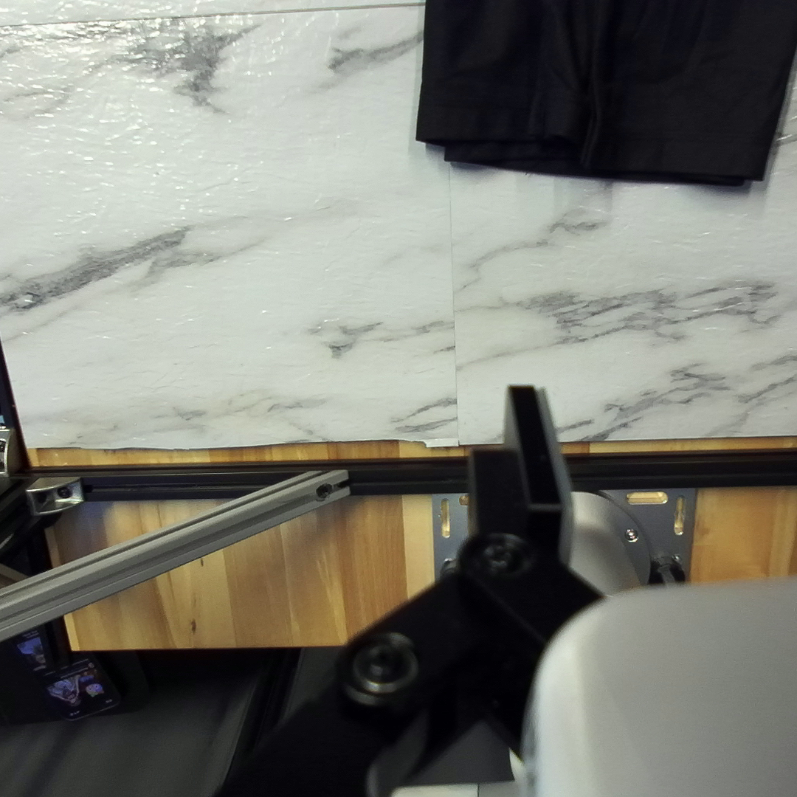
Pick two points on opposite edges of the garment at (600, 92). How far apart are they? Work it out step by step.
True span ~ 20.8 cm
Opposite edges: (421, 92), (784, 92)
Apparent span = 784 - 421 = 363 px
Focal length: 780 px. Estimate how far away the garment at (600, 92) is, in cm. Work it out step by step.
Depth = focal length * true span / apparent span = 780 * 20.8 / 363 = 44.7 cm
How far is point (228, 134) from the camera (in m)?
0.476
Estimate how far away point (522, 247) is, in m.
0.494
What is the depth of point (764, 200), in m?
0.480
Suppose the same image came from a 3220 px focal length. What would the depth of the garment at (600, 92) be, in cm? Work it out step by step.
Depth = focal length * true span / apparent span = 3220 * 20.8 / 363 = 184.5 cm
